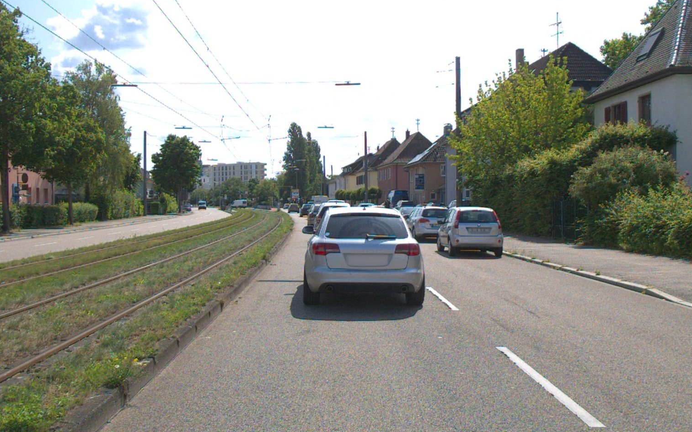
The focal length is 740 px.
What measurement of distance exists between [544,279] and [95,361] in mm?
11208

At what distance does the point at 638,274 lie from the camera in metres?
15.7

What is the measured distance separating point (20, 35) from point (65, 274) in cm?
3410

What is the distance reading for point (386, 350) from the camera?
25.8ft

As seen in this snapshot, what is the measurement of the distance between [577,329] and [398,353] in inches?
115

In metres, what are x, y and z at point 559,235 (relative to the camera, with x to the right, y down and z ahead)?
(9.07, 0.78, 31.38)

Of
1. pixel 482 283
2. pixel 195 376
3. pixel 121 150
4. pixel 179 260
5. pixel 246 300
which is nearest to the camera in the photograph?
pixel 195 376

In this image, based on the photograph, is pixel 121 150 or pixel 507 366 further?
pixel 121 150

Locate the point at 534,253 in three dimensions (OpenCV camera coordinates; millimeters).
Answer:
(5868, 1099, 22907)

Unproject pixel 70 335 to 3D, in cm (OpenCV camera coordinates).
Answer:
(-291, 121, 786)

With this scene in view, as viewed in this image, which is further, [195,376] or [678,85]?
[678,85]

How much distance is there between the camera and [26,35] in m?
44.3

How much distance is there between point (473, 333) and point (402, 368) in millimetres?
2148

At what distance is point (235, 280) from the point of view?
13.3m

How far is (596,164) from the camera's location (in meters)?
26.9

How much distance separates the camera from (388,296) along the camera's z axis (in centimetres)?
1052

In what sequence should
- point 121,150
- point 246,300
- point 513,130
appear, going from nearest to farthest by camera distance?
point 246,300 < point 513,130 < point 121,150

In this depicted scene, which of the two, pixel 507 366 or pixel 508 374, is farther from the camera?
pixel 507 366

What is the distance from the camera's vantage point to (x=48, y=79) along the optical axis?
4712 cm

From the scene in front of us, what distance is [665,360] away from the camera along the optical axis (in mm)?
7512

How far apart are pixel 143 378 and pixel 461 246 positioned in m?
17.7

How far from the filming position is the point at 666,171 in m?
26.6

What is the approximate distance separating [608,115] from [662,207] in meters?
18.0
